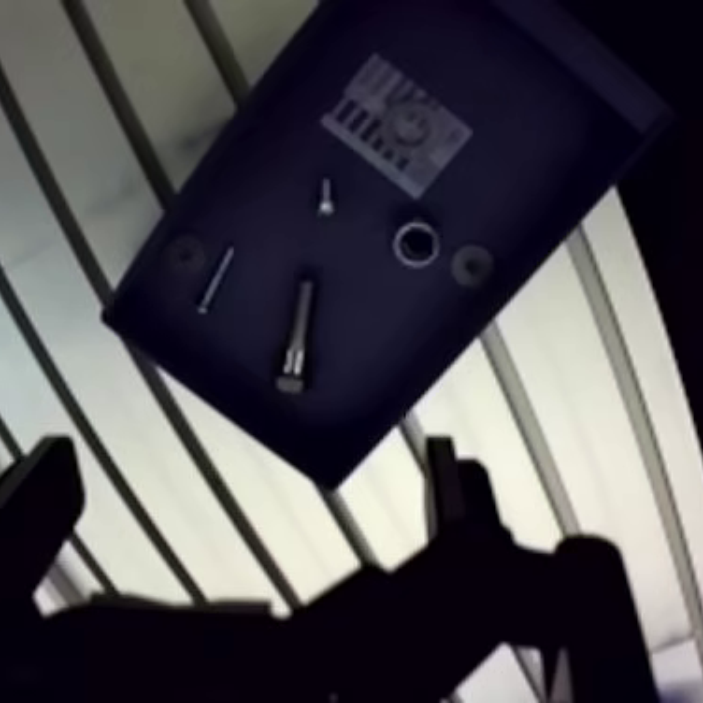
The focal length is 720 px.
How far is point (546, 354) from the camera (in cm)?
30.9
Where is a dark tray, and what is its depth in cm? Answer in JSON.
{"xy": [459, 105], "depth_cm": 26.7}
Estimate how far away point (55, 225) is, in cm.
30.2
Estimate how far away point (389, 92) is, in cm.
26.7
